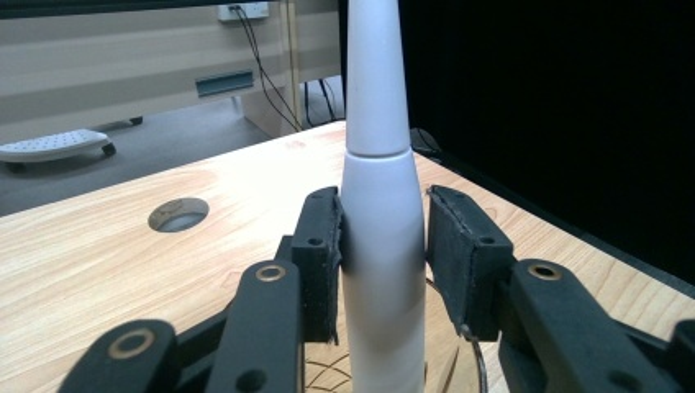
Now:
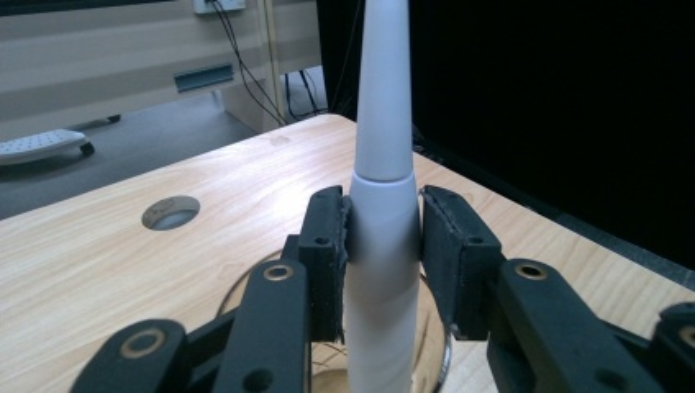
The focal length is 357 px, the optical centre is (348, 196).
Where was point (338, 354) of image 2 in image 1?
[348, 380]
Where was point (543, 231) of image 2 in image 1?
[574, 252]
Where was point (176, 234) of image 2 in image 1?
[181, 238]
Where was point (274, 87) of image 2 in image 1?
[293, 95]
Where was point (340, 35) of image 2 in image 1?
hidden
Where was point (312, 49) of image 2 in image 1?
[332, 59]
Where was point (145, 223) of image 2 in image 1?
[151, 224]
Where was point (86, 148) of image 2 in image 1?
[107, 148]
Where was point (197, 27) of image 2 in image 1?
[220, 33]
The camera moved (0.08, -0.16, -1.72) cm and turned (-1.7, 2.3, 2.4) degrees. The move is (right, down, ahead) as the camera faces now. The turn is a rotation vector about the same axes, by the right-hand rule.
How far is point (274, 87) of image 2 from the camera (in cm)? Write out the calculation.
Same point in image 1: (293, 95)
Lens distortion: small
Without the rotation = (293, 95) rotated by (1.7, -2.3, -2.4) degrees = (273, 85)
Parallax in y = 85 - 87 = -2 px, too small to triangulate
Depth ≈ 146.8 cm
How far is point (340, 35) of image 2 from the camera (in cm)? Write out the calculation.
Same point in image 1: hidden, so can't triangulate
Depth ≈ 118.1 cm
